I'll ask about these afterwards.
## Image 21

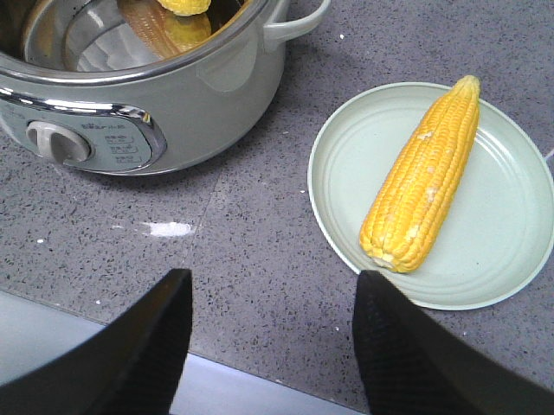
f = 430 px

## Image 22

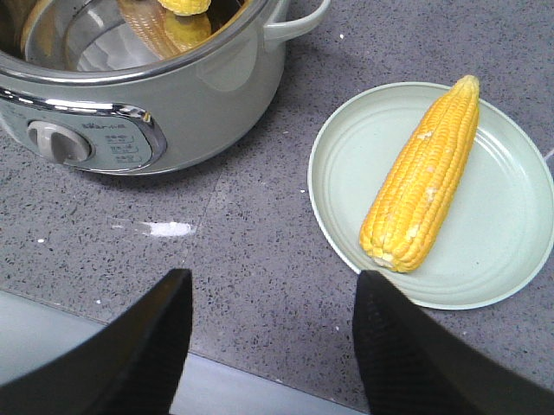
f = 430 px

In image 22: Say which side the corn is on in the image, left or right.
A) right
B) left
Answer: A)
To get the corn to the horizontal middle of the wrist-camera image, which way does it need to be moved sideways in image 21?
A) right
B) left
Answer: B)
